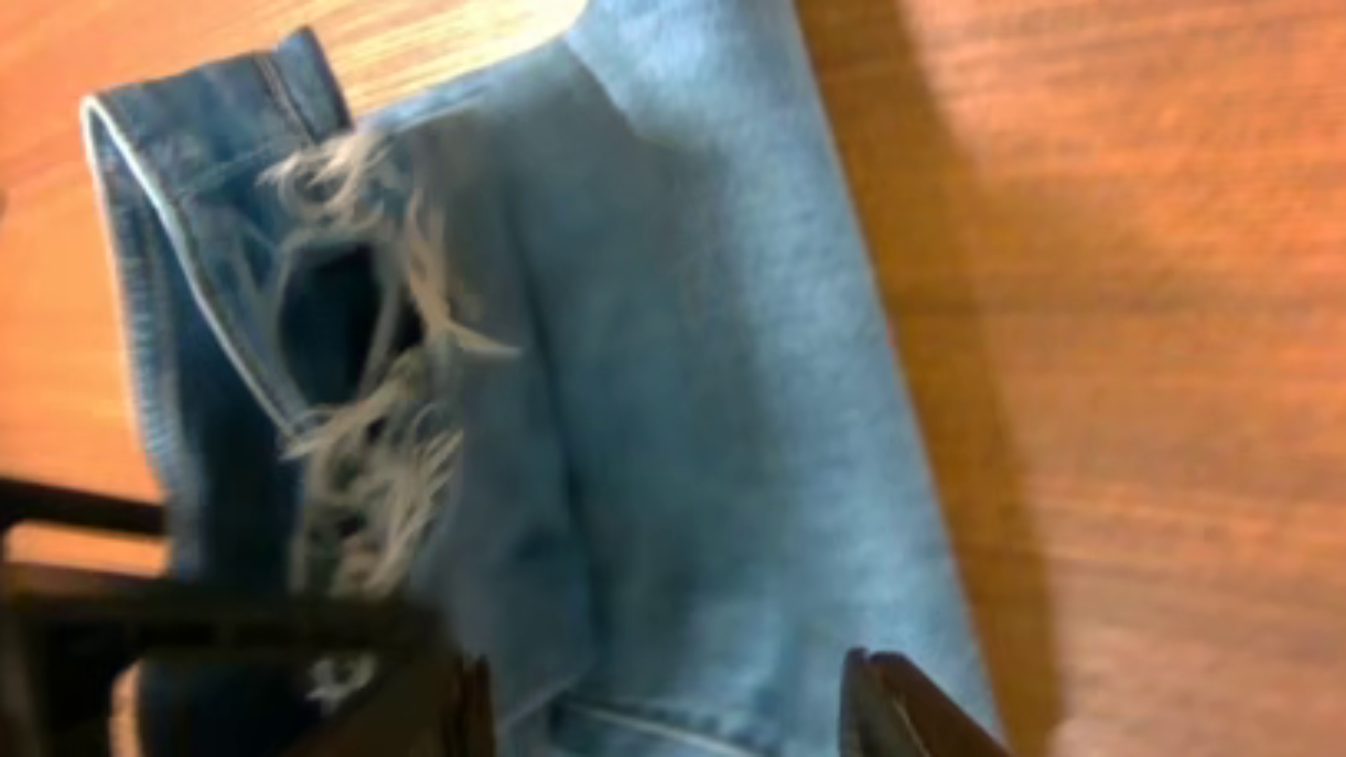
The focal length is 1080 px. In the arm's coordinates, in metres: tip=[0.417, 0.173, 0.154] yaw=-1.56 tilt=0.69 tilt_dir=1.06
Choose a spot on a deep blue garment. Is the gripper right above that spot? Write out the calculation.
Deep blue garment: pixel (686, 537)
Going straight down, the gripper lands at: (1120, 405)
Error right in the image ≈ -0.097 m
Error up in the image ≈ -0.042 m
Image right, in the arm's axes = (cos(yaw), sin(yaw)) = (cos(-1.56), sin(-1.56)) = (0.011, -1.000)
Image up, in the arm's axes = (-sin(yaw), cos(yaw)) = (1.000, 0.011)
Move = error right × image right + error up × image up = -0.097 × (0.011, -1.000) + (-0.042) × (1.000, 0.011) = (-0.043, 0.097) m
Goal = tip + move = (0.417, 0.173) + (-0.043, 0.097) = (0.374, 0.270) m
Distance to move = √((-0.043)² + 0.097²) = 0.106 m
Lined up (within 0.02 m)? 0.106 ≥ 0.02, so no
